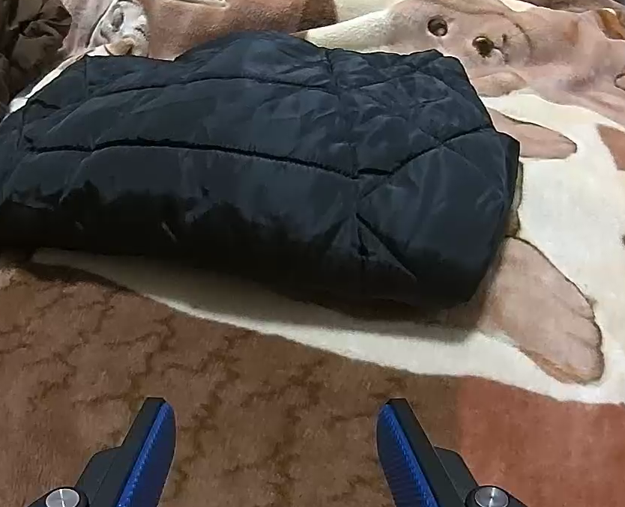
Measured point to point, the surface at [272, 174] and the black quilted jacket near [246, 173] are 1.8 cm apart.
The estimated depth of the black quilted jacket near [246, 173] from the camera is 30.7 cm.
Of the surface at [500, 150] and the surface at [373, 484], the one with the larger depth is the surface at [500, 150].
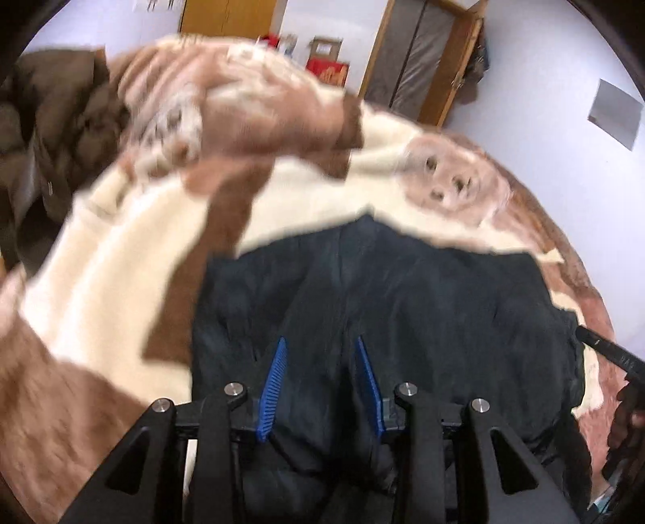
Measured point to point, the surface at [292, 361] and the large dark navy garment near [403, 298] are 8.5 cm apart.
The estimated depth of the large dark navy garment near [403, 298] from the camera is 16.2 cm.
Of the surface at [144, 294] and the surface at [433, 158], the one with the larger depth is the surface at [433, 158].
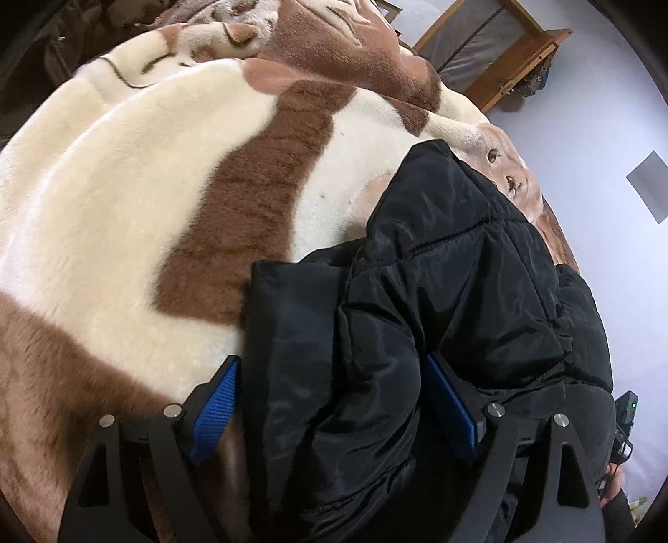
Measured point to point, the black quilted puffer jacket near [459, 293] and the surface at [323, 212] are 10.1 cm apart.
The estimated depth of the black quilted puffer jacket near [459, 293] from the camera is 11.3 cm.
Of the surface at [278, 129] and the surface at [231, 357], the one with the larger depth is the surface at [278, 129].
